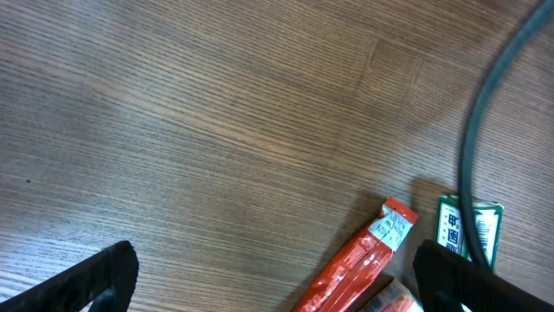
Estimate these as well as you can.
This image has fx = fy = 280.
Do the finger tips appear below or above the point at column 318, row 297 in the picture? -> In the picture, the finger tips are above the point at column 318, row 297.
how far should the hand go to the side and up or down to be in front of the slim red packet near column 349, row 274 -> 0.051 m right and 0.089 m down in the tool frame.
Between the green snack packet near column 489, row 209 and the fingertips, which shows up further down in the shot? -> The fingertips are further down in the shot.
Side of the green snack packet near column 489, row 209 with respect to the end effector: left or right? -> Right.
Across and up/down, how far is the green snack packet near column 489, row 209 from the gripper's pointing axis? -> Aligning the claw with the green snack packet near column 489, row 209 in the gripper frame takes 0.143 m right and 0.042 m down.
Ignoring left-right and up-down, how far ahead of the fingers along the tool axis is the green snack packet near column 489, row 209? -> About 0.082 m.
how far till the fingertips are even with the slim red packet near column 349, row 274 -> The slim red packet near column 349, row 274: 0.071 m.
